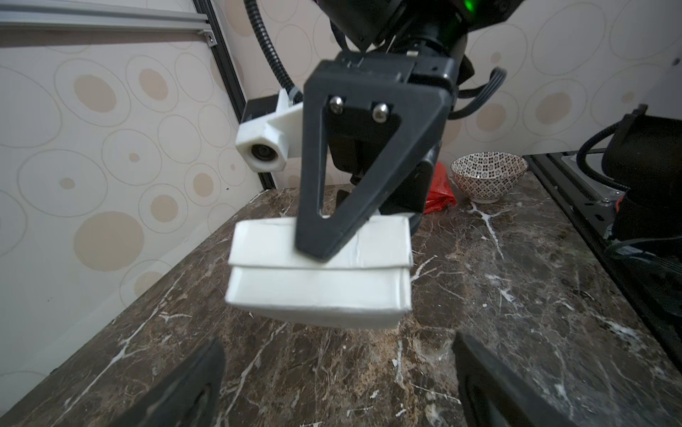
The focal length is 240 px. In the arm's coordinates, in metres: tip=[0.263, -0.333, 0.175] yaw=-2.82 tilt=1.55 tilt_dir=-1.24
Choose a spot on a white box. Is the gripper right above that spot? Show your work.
White box: at (317, 296)
Spot straight below the gripper: (338, 347)
Offset right in the image: about -0.004 m
Offset up in the image: about 0.008 m
Image right, in the arm's axes = (cos(yaw), sin(yaw)) = (cos(-2.82), sin(-2.82)) = (-0.949, -0.316)
Image up, in the arm's axes = (-sin(yaw), cos(yaw)) = (0.316, -0.949)
Move = offset right * image right + offset up * image up = -0.004 * (-0.949, -0.316) + 0.008 * (0.316, -0.949) = (0.006, -0.006) m
New position = tip + move = (0.263, -0.333) + (0.006, -0.006) = (0.269, -0.339) m
Distance to move = sqrt(0.006^2 + (-0.006)^2) = 0.008 m
Lined up (within 0.02 m)? 0.008 < 0.02, so yes
